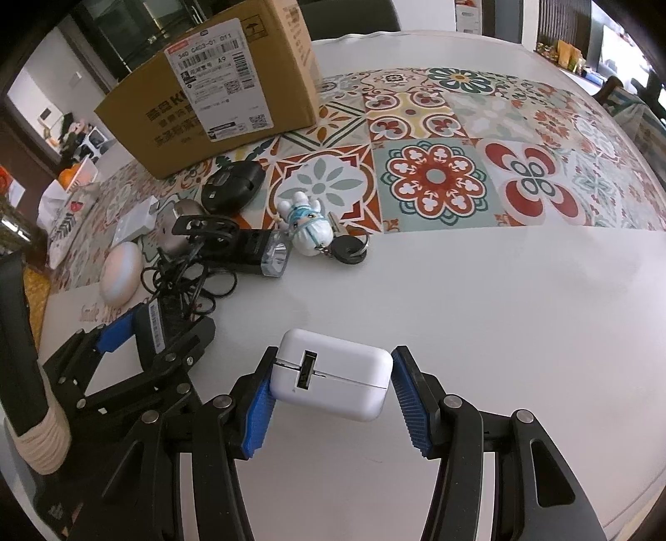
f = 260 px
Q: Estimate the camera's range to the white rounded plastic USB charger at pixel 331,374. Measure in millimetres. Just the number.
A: 86
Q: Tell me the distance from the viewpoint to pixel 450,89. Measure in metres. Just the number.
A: 0.218
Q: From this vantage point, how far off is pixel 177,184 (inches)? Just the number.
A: 9.9
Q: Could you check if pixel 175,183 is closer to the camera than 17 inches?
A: yep
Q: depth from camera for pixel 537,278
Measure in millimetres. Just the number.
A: 129
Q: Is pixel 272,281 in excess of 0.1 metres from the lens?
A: yep
